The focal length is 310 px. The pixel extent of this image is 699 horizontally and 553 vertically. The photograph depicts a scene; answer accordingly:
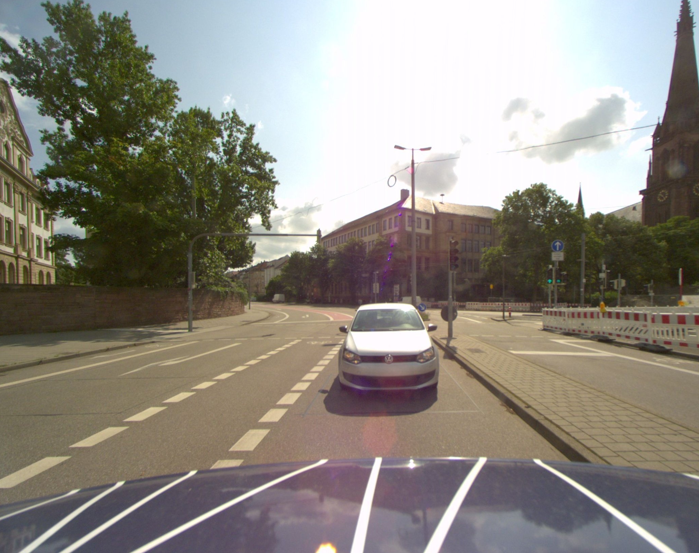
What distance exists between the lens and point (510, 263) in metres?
49.9

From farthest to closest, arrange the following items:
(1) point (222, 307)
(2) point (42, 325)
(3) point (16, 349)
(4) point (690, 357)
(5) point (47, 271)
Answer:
(5) point (47, 271)
(1) point (222, 307)
(2) point (42, 325)
(3) point (16, 349)
(4) point (690, 357)

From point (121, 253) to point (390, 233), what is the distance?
2072 inches

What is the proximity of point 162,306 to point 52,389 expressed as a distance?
15508mm

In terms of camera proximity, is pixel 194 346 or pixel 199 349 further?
pixel 194 346

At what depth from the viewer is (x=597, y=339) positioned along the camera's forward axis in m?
10.3

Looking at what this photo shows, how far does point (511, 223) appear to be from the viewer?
1908 inches

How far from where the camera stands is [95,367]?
907 cm

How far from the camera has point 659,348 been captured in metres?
7.95

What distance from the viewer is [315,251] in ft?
264

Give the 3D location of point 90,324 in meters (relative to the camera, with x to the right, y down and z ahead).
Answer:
(-13.34, 2.58, 17.34)

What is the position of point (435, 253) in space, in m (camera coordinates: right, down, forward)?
(18.89, -4.82, 65.76)

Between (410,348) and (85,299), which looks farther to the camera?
(85,299)

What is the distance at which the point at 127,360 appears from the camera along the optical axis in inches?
387

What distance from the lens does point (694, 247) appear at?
55.0 meters

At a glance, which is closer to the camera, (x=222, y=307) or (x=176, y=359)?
(x=176, y=359)

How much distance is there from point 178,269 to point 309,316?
11.7 m

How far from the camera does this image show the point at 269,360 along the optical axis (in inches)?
348

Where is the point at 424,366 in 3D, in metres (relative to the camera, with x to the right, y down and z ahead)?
(1.18, 1.41, 4.62)

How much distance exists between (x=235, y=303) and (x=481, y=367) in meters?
27.8

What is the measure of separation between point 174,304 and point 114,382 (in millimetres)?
16270

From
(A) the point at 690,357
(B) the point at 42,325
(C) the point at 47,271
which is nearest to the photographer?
(A) the point at 690,357

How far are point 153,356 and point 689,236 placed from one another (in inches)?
3580
